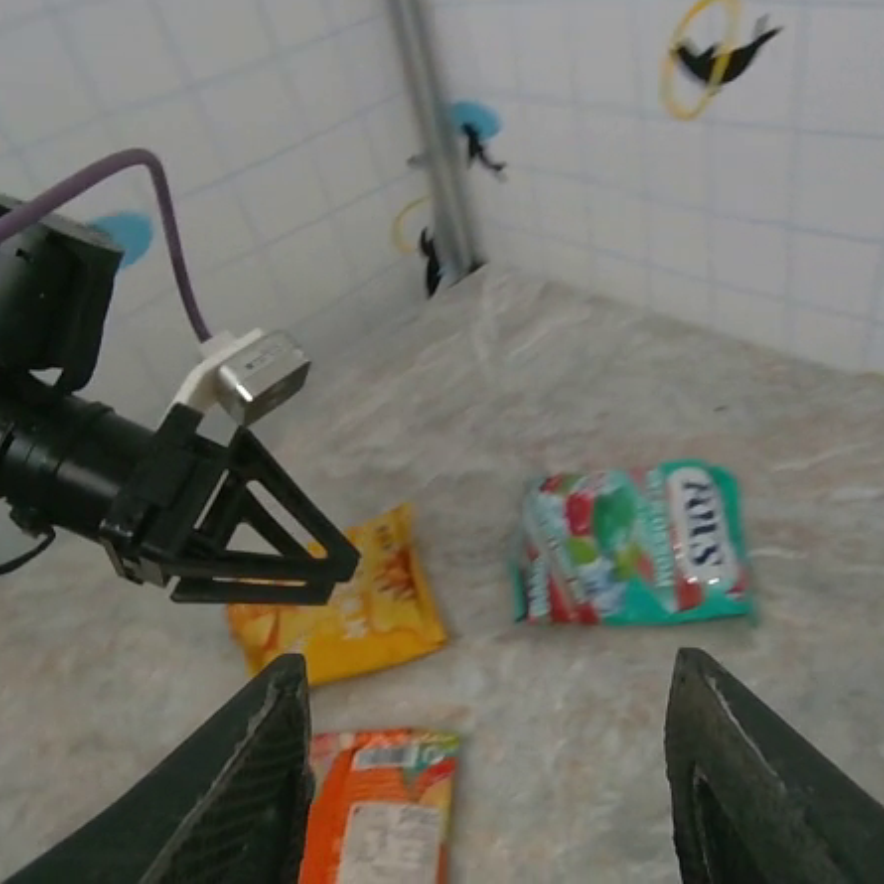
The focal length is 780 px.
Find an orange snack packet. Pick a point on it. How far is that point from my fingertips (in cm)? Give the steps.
Where the fingertips would meet: pixel (491, 692), depth ≈ 9.5 cm
Orange snack packet: pixel (380, 620), depth ≈ 51.1 cm
Ahead = object depth - fingertip depth = 51.1 - 9.5 = 41.6 cm
Right of the fingertips ≈ -6.4 cm
Down from the fingertips ≈ 10.5 cm
Straight-line distance = √(ahead² + right² + down²) = √(41.6² + (-6.4)² + 10.5²) = 43.4 cm
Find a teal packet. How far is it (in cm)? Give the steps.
Pixel: (640, 545)
Edges: (512, 559), (741, 534)
Apparent size = √((741 - 512)² + (559 - 534)²) = 230 px
Real size ≈ 15.4 cm
Depth = focal length · real size / apparent size = 780 · 15.4 / 230 = 52.2 cm
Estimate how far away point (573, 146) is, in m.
0.762
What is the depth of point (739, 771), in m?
0.069
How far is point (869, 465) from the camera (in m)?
0.559
